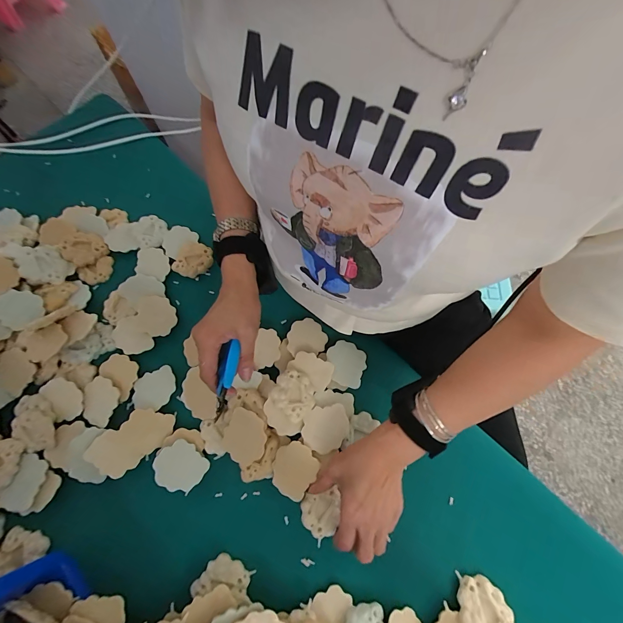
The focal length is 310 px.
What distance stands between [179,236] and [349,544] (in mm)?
502

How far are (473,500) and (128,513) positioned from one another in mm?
439

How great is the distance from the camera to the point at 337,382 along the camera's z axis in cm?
43.4

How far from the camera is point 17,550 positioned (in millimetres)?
375

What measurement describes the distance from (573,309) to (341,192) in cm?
19.5

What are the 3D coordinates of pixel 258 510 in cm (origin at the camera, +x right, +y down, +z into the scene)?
(-6.9, 25.9, 40.5)

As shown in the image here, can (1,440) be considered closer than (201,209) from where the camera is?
Yes

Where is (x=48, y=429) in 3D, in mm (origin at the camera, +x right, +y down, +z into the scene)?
(-349, 157, 413)

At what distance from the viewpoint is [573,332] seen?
0.26 meters

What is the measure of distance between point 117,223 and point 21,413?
311 millimetres

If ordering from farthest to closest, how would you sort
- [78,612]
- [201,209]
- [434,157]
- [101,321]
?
[201,209] > [101,321] > [78,612] > [434,157]

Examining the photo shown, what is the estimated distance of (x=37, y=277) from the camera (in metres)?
0.47

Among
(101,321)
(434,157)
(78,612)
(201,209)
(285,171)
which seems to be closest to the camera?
(434,157)

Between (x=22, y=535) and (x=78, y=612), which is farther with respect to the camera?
(x=22, y=535)

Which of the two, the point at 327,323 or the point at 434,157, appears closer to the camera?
the point at 434,157

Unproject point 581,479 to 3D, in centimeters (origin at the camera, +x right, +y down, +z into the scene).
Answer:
(89.7, 55.8, 103.4)

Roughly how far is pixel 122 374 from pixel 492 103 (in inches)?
19.60

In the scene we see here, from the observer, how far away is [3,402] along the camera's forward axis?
1.407 feet

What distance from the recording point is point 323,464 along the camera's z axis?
39.7cm

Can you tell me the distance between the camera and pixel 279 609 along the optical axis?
0.36 metres

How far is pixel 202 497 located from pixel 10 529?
0.772 ft

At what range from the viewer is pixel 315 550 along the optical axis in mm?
386

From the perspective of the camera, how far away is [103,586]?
1.157ft
